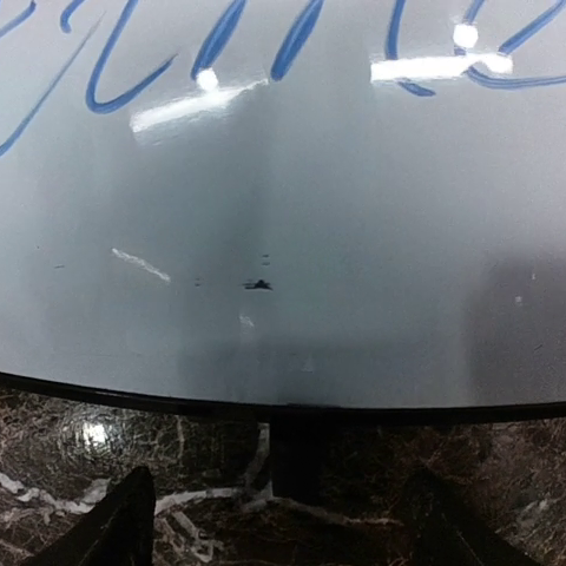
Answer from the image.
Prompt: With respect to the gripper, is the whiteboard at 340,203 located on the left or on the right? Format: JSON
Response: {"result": "right"}

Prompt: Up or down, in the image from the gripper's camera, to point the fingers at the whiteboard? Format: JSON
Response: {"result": "up"}

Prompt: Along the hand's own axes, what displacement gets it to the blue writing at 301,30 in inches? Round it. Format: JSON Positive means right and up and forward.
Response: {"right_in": 0, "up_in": 4, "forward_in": 0}

